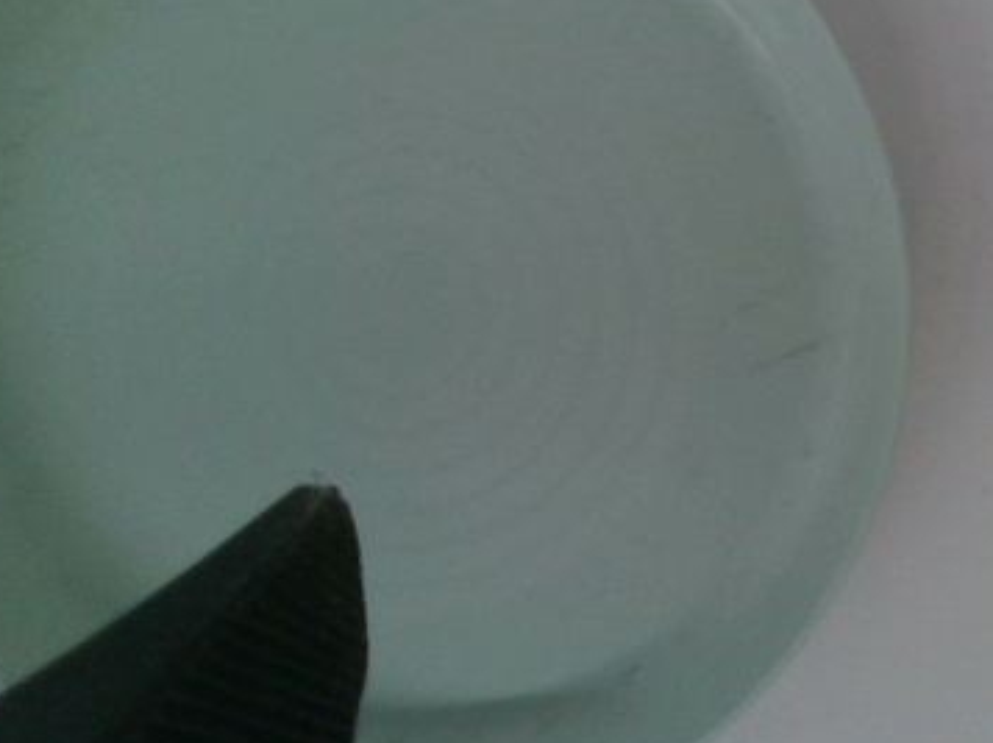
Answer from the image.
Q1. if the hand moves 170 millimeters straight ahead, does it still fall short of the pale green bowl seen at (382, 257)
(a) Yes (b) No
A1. (b) No

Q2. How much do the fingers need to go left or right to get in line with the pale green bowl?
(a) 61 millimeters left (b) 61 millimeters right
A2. (a) 61 millimeters left

